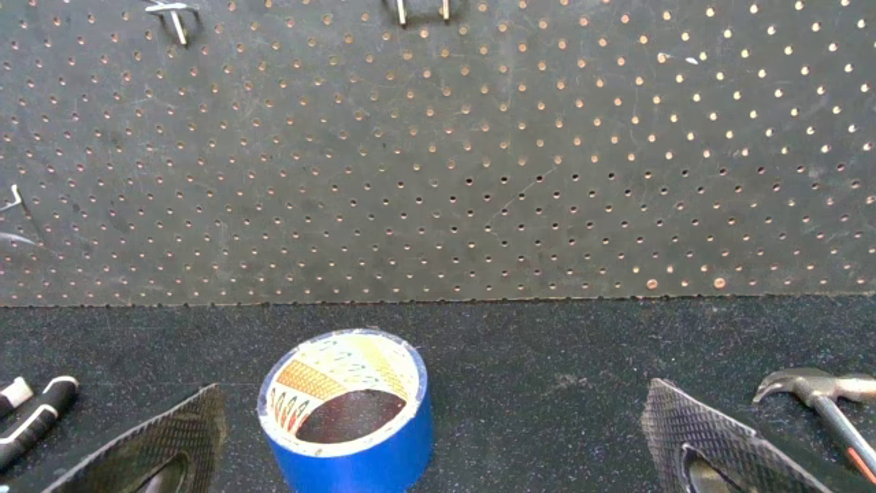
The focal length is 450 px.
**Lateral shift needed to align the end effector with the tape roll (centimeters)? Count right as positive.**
-6.1

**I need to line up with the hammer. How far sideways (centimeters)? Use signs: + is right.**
22.0

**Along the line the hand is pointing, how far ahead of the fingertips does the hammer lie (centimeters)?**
12.2

